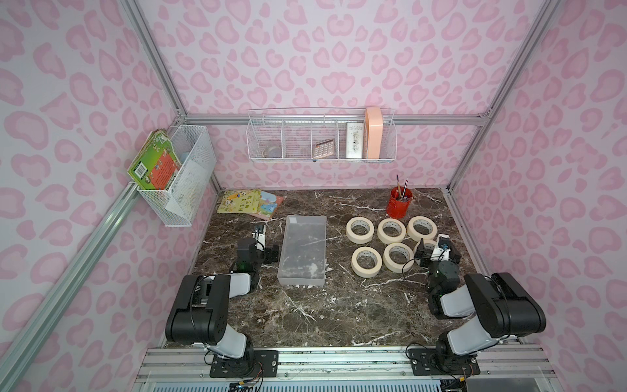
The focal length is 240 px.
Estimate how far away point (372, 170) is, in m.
1.19
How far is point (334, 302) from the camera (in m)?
0.87
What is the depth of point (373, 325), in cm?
82.4
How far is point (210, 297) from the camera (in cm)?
47.9
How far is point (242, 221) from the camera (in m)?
1.11
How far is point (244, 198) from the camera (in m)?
1.19
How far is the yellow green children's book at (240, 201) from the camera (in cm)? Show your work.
Actual size ≈ 19.9 cm
Edges: (220, 201), (260, 201)
Apparent size = 260 - 220 = 40 px
Depth = focal length × actual size / apparent size = 240 × 19.9 / 40 = 119.4 cm
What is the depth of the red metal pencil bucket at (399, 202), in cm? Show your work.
Actual size ≈ 15.3 cm
Edges: (395, 218), (403, 186)
Apparent size = √((403 - 395)² + (218 - 186)²) = 33 px
Depth = focal length × actual size / apparent size = 240 × 15.3 / 33 = 111.3 cm
